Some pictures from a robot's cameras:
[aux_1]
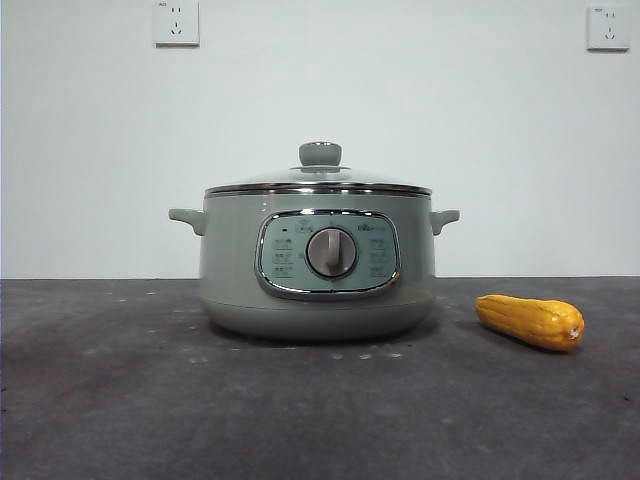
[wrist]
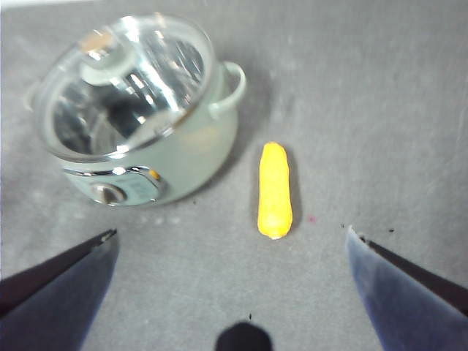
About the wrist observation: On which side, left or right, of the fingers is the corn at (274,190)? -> Right.
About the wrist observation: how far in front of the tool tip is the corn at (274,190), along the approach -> ~10.2 in.
